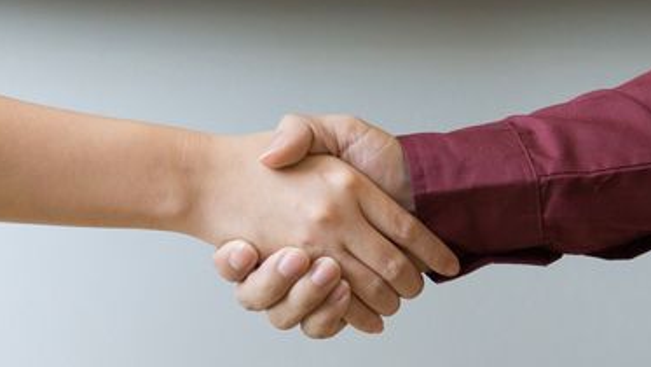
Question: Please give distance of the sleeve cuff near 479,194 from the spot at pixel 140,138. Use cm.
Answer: about 20.6 cm

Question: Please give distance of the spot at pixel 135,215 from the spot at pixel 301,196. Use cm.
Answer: about 10.4 cm

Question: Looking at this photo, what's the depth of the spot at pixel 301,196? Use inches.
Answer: about 34.9 in

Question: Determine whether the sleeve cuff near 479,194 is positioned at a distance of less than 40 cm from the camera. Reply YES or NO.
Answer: NO

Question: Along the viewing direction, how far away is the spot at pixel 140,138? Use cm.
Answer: about 85.8 cm

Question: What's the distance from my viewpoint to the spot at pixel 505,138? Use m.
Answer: about 0.849 m

